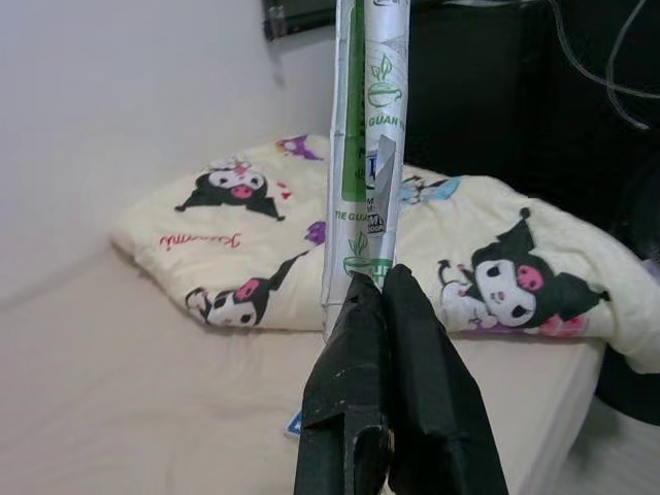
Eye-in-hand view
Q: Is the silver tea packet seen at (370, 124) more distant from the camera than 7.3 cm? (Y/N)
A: Y
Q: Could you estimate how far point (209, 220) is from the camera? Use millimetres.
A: 847 mm
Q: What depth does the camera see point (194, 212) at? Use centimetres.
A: 85.2 cm
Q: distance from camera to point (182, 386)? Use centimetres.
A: 60.8 cm
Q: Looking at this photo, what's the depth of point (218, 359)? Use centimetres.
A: 64.5 cm
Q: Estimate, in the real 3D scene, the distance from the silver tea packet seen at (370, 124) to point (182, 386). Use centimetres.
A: 58.8 cm
